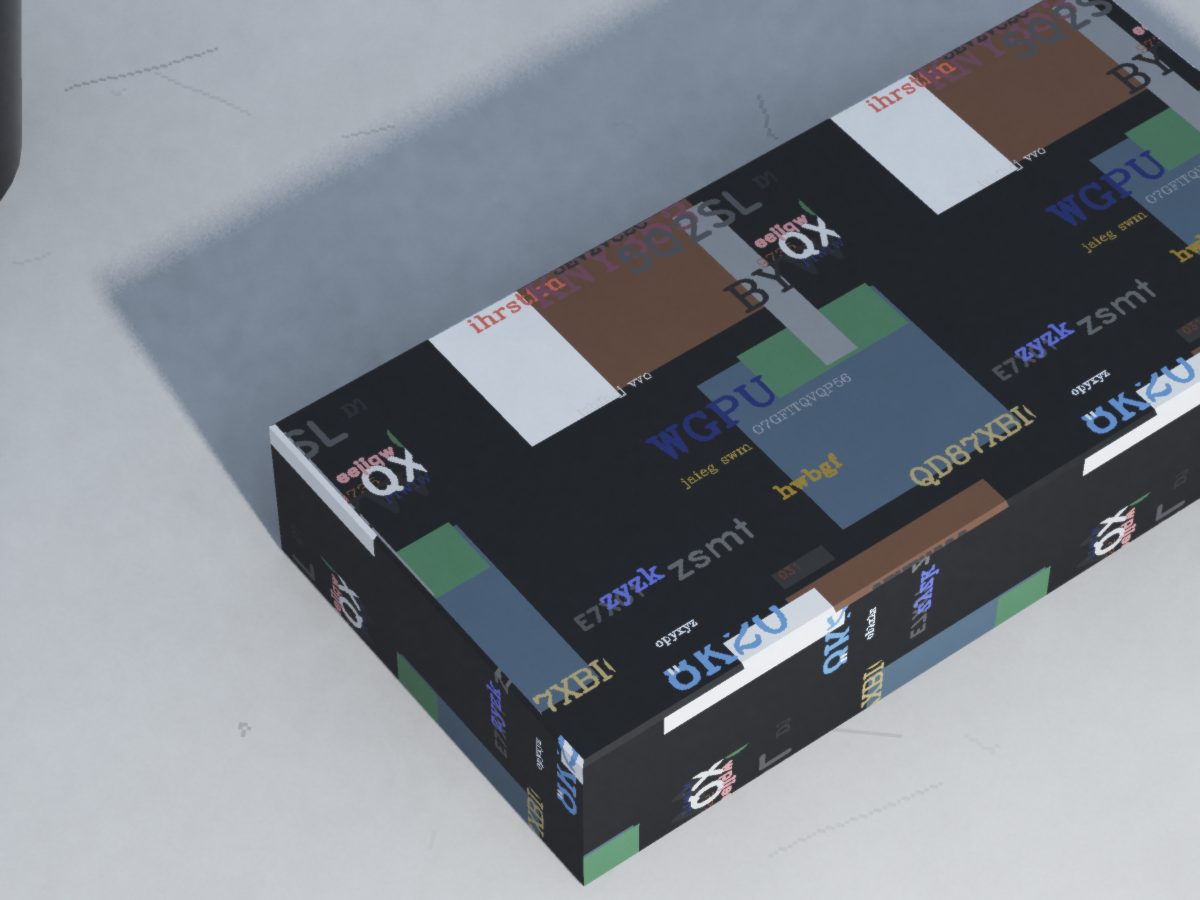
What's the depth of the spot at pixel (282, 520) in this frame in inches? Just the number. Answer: 26.1
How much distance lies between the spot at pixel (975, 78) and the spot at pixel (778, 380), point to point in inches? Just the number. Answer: 3.2
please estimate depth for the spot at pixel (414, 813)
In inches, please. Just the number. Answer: 25.1
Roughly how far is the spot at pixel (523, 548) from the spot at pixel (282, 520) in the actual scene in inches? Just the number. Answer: 2.2
